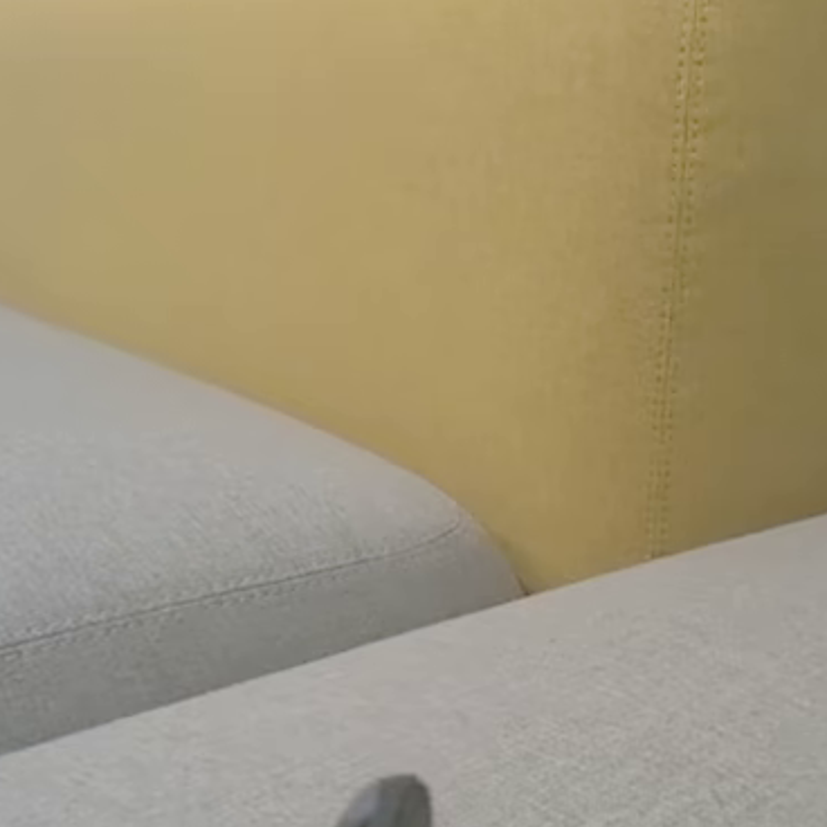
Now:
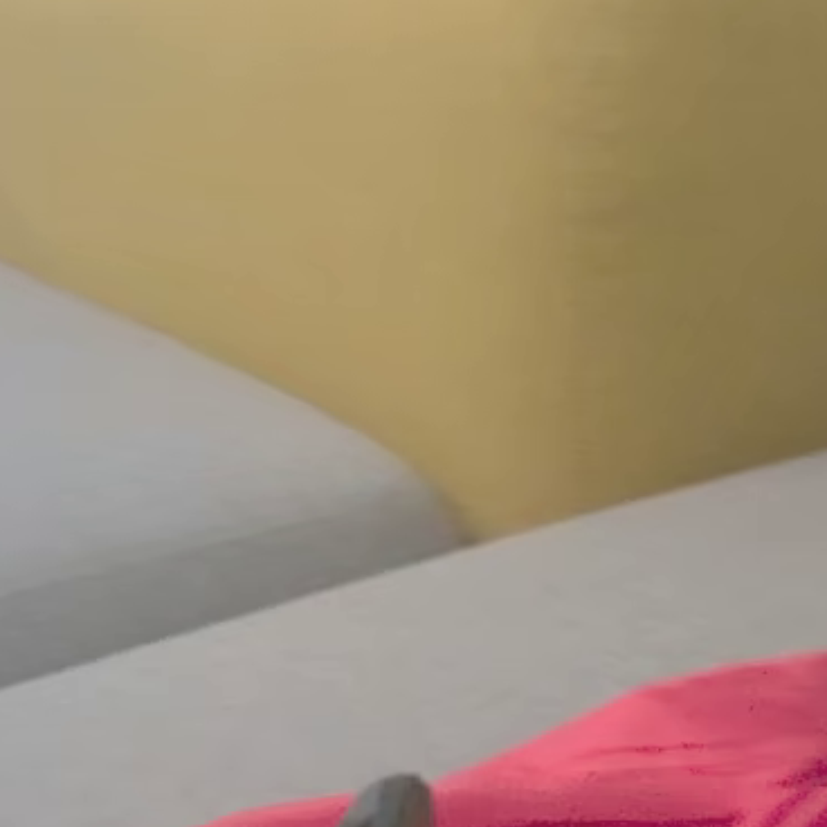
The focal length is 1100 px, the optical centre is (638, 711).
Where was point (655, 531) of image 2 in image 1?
[795, 565]
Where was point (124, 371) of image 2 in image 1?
[135, 403]
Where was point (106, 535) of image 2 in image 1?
[118, 578]
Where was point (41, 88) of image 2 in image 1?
[46, 120]
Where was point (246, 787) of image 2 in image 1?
out of view
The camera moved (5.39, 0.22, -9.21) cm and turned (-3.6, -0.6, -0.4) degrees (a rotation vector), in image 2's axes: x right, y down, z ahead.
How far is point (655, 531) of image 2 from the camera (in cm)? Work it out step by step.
In image 1: (795, 565)
Lens distortion: small
Without the rotation = (795, 565) rotated by (3.6, 0.6, 0.4) degrees = (810, 495)
Disparity in x = 810 − 655 = 155 px
Pixels from centre = 810 − 638 = 172 px
Depth = (focal length × move right − pixels from centre × move ahead) ÷ disparity = (1100 × 5.39 − 172 × (-9.21)) ÷ 155 = (5929 − (-1584.12)) ÷ 155 = 7513.12 ÷ 155 = 48.5 cm
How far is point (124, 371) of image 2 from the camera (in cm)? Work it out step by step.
In image 1: (135, 403)
Lens distortion: small
Without the rotation = (135, 403) rotated by (3.6, 0.6, 0.4) degrees = (141, 325)
Disparity in y = 325 − 371 = -46 px
Pixels from centre = 325 − 711 = -386 px
Depth = (focal length × move down − pixels from centre × move ahead) ÷ disparity = (1100 × 0.22 − (-386) × (-9.21)) ÷ (-46) = (242 − 3555.06) ÷ (-46) = -3313.06 ÷ (-46) = 72.0 cm
